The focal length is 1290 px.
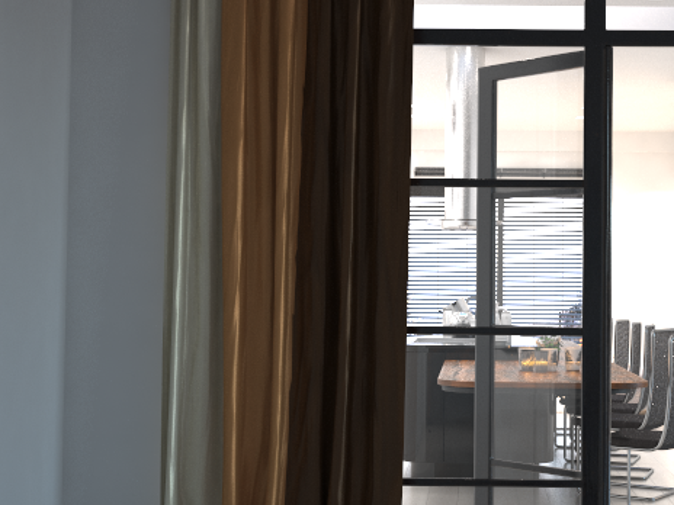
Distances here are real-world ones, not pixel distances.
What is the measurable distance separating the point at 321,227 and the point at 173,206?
1.64ft

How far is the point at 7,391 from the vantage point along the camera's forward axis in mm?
3844

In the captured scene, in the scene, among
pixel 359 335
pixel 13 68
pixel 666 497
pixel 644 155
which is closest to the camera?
pixel 13 68

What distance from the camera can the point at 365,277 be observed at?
4154mm

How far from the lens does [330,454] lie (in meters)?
4.18

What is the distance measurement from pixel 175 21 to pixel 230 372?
1.17 m

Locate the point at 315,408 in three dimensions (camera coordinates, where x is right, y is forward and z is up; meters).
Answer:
(-0.06, 4.15, -0.50)

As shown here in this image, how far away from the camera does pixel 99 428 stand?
434 cm

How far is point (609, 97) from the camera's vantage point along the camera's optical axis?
4391mm

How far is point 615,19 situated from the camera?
4416mm

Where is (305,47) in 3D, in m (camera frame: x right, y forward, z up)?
(-0.10, 4.24, 0.67)

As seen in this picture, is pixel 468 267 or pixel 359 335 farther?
pixel 468 267

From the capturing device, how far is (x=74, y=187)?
14.3 ft

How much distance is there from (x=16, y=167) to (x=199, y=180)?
0.61 metres

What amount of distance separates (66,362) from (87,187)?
580 mm

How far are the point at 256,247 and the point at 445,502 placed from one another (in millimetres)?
1102

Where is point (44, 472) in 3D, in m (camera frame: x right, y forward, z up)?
(-0.92, 4.17, -0.69)

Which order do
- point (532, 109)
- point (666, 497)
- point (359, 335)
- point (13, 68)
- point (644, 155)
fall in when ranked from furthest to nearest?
point (644, 155) → point (666, 497) → point (532, 109) → point (359, 335) → point (13, 68)

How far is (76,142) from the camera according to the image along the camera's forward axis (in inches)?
172

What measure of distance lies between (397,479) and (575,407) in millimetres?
760

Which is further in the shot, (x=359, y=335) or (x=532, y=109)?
(x=532, y=109)

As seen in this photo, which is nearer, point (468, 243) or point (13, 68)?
point (13, 68)

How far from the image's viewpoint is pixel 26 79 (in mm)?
3970
